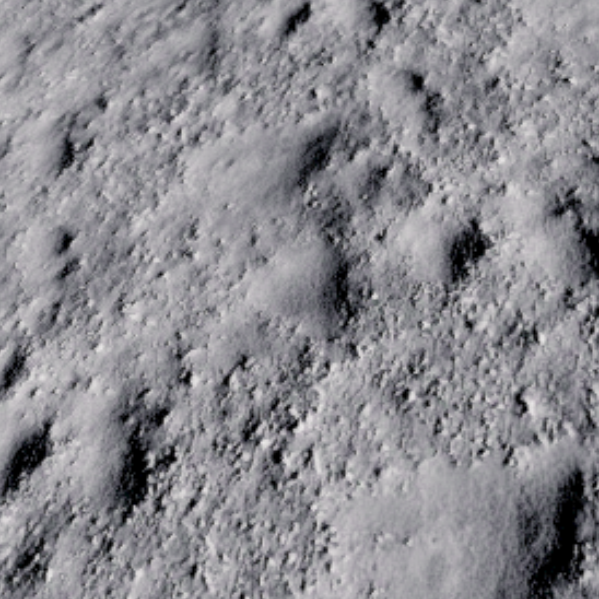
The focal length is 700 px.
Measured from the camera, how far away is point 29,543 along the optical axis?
5.62 meters

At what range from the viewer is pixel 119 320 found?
21.6 feet

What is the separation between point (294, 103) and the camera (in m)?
7.65

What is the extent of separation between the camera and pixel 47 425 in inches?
242

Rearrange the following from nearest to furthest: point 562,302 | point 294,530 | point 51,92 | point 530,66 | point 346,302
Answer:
1. point 294,530
2. point 562,302
3. point 346,302
4. point 530,66
5. point 51,92

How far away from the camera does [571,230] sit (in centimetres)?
598

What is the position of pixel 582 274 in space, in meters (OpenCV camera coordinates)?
(2.28, -0.23, 5.74)

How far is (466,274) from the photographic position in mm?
5988

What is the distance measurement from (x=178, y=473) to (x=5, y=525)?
146cm

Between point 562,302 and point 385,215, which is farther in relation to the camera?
point 385,215

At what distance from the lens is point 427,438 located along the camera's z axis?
532cm

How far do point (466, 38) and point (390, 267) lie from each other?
3.15 meters

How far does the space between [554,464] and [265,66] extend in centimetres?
544

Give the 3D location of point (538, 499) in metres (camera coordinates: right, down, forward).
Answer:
(1.59, 1.30, 4.90)

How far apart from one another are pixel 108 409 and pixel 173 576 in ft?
5.04

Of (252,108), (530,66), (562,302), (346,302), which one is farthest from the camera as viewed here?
(252,108)

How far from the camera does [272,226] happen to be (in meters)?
6.77

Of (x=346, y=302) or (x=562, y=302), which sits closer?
(x=562, y=302)

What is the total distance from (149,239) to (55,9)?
5.22 m

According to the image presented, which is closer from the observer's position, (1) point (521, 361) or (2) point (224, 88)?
(1) point (521, 361)

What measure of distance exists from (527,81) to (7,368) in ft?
19.1

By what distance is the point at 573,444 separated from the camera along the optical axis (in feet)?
16.5

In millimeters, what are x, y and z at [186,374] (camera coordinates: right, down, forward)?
(-976, 618, 6101)
